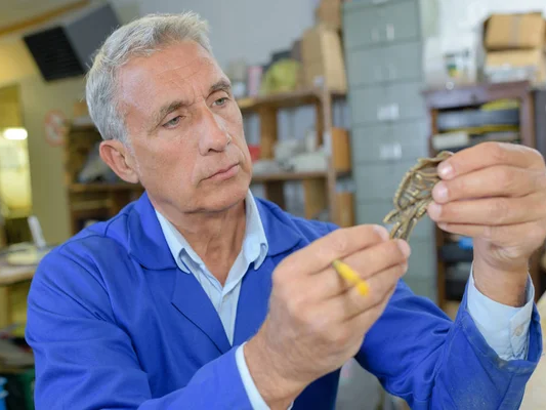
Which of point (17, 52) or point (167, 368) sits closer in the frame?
point (167, 368)

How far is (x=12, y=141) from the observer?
24.2 ft

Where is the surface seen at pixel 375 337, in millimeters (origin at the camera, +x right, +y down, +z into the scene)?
(223, 289, 1143)

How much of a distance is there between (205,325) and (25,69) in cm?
606

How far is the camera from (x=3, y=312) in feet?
16.6

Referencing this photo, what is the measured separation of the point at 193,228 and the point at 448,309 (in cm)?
263

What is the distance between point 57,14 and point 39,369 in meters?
5.64

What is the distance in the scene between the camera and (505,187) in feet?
2.28

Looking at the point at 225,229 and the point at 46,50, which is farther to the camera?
the point at 46,50

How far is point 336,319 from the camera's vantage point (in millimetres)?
632

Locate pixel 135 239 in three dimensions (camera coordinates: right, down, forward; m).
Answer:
(-0.30, 0.08, 1.17)

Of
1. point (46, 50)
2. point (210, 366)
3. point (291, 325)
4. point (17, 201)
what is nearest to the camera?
point (291, 325)

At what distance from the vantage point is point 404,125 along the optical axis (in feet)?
11.4

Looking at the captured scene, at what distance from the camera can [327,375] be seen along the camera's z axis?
119 centimetres

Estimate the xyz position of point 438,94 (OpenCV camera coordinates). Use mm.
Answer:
(1028, -682, 3241)

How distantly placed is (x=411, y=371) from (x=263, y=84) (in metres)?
3.29

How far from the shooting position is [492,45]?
3130mm

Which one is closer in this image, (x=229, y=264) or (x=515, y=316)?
(x=515, y=316)

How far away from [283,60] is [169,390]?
3.29 meters

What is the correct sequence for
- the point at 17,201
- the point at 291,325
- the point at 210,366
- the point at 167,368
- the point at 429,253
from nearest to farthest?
the point at 291,325
the point at 210,366
the point at 167,368
the point at 429,253
the point at 17,201

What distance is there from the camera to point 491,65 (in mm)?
3111

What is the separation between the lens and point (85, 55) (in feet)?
16.1

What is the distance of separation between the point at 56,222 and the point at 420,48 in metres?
4.55
